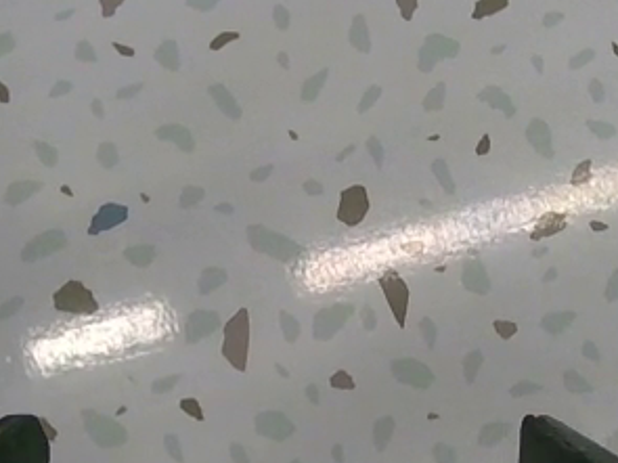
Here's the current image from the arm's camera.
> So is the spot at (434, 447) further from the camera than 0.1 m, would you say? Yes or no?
yes
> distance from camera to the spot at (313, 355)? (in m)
0.365 m
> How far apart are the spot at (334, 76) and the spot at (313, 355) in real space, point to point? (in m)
0.128 m
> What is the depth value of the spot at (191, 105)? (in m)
0.377 m
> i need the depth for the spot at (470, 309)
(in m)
0.372 m
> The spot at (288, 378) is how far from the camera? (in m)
0.363 m
